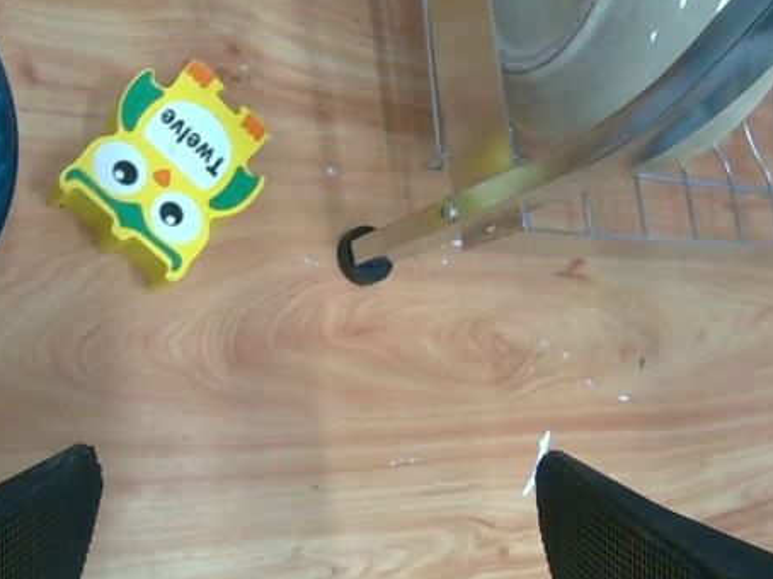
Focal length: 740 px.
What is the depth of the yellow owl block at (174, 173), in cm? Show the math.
Physical size ≈ 4.5 cm
Opposite edges: (116, 124), (224, 217)
Size in the image = √((224 - 116)² + (217 - 124)²) = 143 px
Distance from the camera = focal length × physical size / size in the image = 740 × 4.5 / 143 = 23.3 cm
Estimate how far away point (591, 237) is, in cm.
34.8
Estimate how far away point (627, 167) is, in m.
0.196
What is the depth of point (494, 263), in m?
0.336
